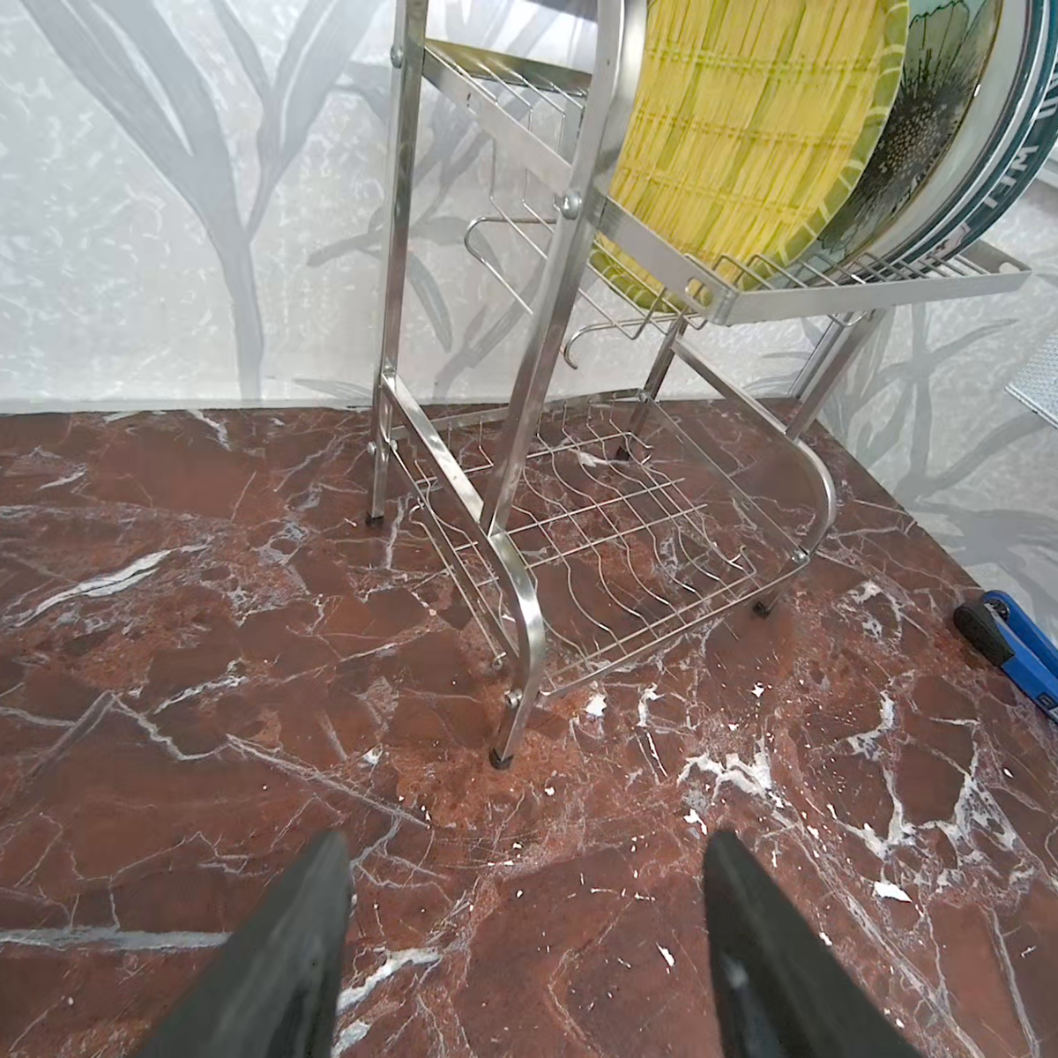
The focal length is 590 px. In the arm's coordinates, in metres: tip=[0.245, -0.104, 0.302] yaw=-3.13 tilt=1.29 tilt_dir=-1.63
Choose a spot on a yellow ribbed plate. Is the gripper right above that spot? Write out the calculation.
Yellow ribbed plate: pixel (746, 120)
Spot straight below the gripper: below the image
Gap right in the image ≈ 0.098 m
Gap up in the image ≈ 0.318 m
Image right, in the arm's axes = (cos(yaw), sin(yaw)) = (cos(-3.13), sin(-3.13)) = (-1.000, -0.012)
Image up, in the arm's axes = (-sin(yaw), cos(yaw)) = (0.012, -1.000)
Move = gap right · image right + gap up · image up = 0.098 · (-1.000, -0.012) + 0.318 · (0.012, -1.000) = (-0.094, -0.319) m
New position = tip + move = (0.245, -0.104) + (-0.094, -0.319) = (0.151, -0.423) m
Distance to move = √((-0.094)² + (-0.319)²) = 0.333 m
Lined up (within 0.02 m)? 0.333 ≥ 0.02, so no
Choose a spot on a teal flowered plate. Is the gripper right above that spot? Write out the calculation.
Teal flowered plate: pixel (920, 137)
Spot straight below the gripper: below the image
Gap right in the image ≈ 0.166 m
Gap up in the image ≈ 0.281 m
Image right, in the arm's axes = (cos(yaw), sin(yaw)) = (cos(-3.13), sin(-3.13)) = (-1.000, -0.012)
Image up, in the arm's axes = (-sin(yaw), cos(yaw)) = (0.012, -1.000)
Move = gap right · image right + gap up · image up = 0.166 · (-1.000, -0.012) + 0.281 · (0.012, -1.000) = (-0.163, -0.283) m
New position = tip + move = (0.245, -0.104) + (-0.163, -0.283) = (0.082, -0.387) m
Distance to move = √((-0.163)² + (-0.283)²) = 0.327 m
Lined up (within 0.02 m)? 0.327 ≥ 0.02, so no
